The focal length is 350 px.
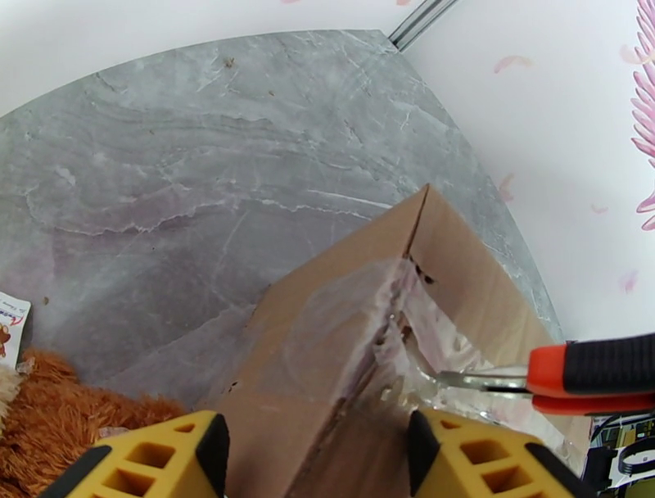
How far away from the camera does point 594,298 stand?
51.5 centimetres

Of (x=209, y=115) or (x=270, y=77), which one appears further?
(x=270, y=77)

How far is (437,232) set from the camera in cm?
12.1

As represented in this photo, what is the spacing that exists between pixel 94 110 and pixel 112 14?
85 mm

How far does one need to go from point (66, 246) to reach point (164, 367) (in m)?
0.108

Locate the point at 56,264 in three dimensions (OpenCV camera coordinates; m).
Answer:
(-0.177, 0.006, 0.179)

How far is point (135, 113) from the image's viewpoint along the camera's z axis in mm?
238

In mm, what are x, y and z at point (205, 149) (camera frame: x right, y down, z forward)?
(-94, -88, 263)

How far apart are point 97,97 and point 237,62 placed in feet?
0.498

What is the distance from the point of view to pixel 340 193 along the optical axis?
1.059ft

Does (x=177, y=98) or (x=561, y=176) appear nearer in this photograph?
(x=177, y=98)

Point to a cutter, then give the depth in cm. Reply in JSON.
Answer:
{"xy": [589, 376], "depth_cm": 6.6}

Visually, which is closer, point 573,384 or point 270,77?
point 573,384

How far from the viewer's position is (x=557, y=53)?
0.373 metres

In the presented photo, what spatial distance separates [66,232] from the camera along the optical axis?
188mm

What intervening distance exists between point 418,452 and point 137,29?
0.342 meters

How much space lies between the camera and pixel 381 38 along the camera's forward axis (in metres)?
0.488

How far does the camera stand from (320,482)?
73 mm
